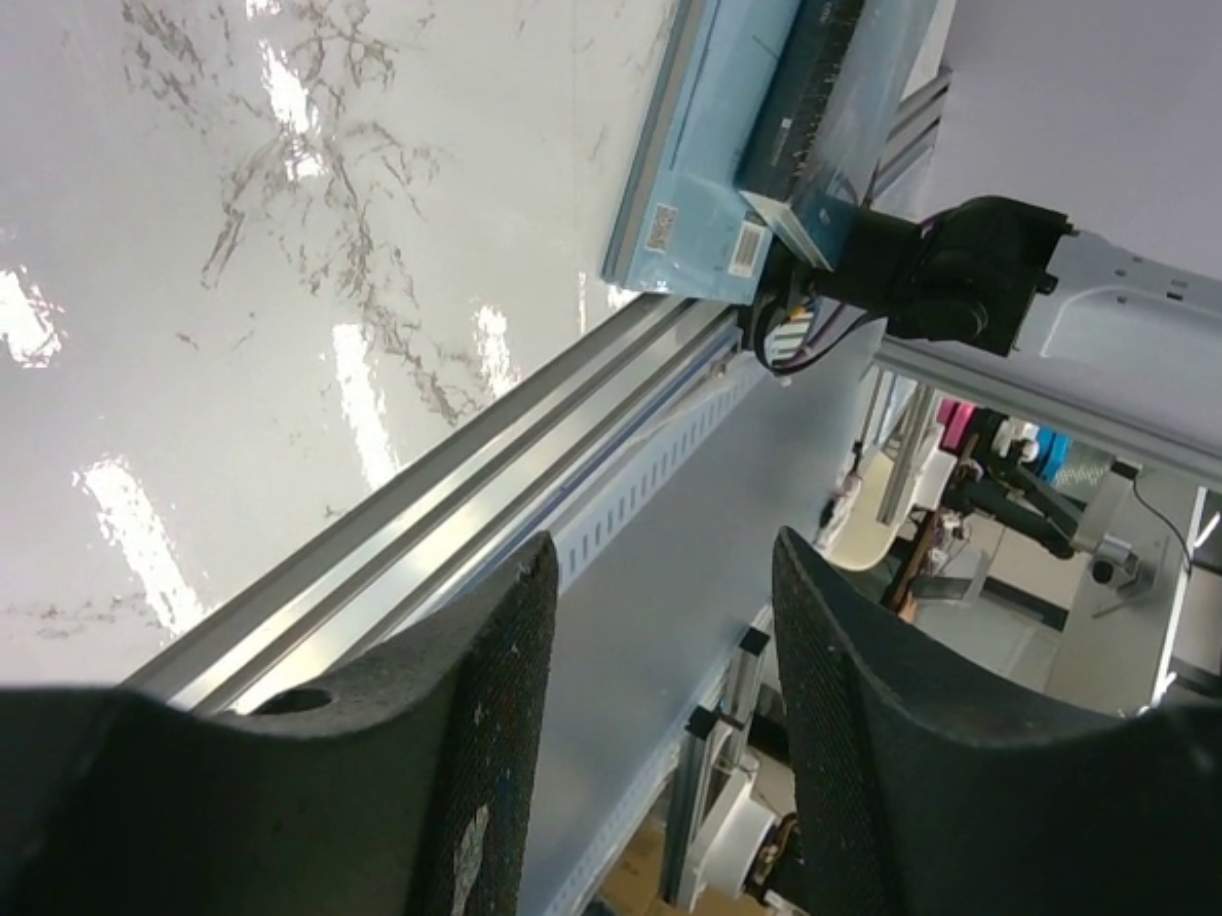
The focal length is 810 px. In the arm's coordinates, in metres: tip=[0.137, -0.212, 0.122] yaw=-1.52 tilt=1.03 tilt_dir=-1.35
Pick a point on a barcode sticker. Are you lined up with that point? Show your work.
Barcode sticker: at (664, 218)
Going straight down, the gripper lands at: (245, 343)
Error right in the picture ≈ 0.179 m
Error up in the picture ≈ -0.043 m (as if seen from straight overhead; perspective puts the point's pixel above the landing spot)
Picture right, in the arm's axes = (cos(yaw), sin(yaw)) = (cos(-1.52), sin(-1.52)) = (0.051, -0.999)
Picture up, in the arm's axes = (-sin(yaw), cos(yaw)) = (0.999, 0.051)
Move = error right × picture right + error up × picture up = 0.179 × (0.051, -0.999) + (-0.043) × (0.999, 0.051) = (-0.034, -0.181) m
Goal = tip + move = (0.137, -0.212) + (-0.034, -0.181) = (0.103, -0.393) m
Distance to move = √((-0.034)² + (-0.181)²) = 0.184 m
Lined up (within 0.02 m)? 0.184 ≥ 0.02, so no
